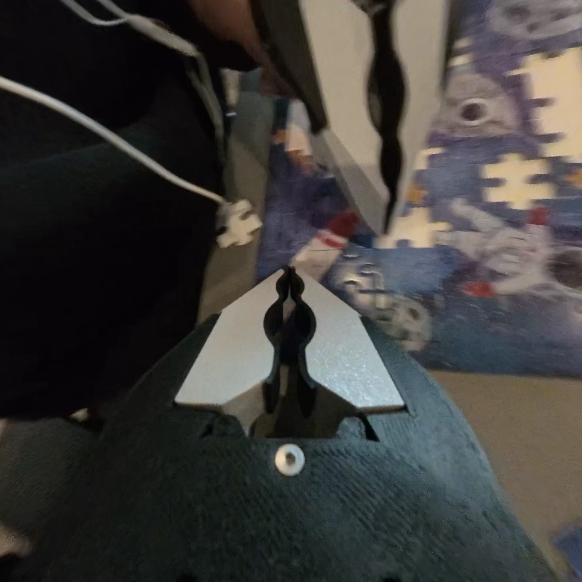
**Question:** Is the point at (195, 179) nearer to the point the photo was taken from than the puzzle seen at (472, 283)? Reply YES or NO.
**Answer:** NO

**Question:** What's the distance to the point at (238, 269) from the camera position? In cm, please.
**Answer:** 16.6 cm

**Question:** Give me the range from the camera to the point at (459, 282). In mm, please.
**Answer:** 135 mm

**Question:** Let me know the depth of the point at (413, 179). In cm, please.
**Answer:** 15.6 cm

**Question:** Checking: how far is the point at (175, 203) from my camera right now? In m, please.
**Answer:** 0.163 m

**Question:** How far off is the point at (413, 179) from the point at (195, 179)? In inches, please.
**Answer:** 5.6 in

